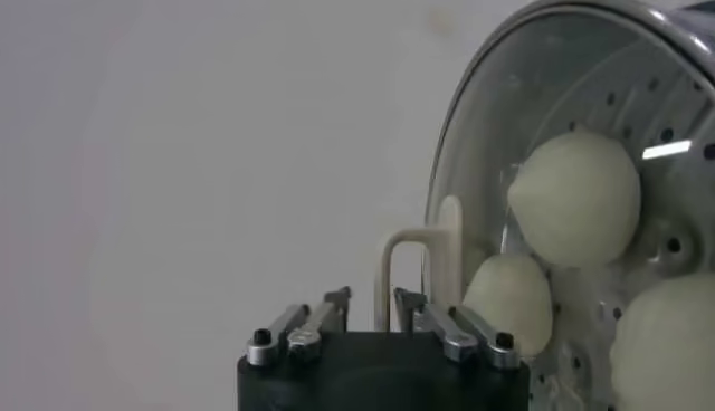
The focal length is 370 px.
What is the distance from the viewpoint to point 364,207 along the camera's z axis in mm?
573

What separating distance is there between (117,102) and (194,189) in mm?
182

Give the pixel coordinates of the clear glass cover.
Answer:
(447,263)

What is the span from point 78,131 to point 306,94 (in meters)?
0.36

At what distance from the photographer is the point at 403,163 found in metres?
0.57

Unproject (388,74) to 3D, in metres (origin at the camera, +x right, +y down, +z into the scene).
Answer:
(0.048, -0.216, 0.581)

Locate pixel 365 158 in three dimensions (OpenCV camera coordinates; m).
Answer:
(0.013, -0.083, 0.575)

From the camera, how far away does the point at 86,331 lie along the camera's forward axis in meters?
0.56

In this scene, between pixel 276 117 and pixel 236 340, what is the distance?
1.148 ft

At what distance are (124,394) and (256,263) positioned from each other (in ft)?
0.94

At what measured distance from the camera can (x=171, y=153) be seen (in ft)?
1.87

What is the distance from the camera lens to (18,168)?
0.56 metres

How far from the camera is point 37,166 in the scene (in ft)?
1.86

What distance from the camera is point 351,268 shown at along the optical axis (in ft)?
1.87

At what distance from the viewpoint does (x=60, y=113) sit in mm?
567
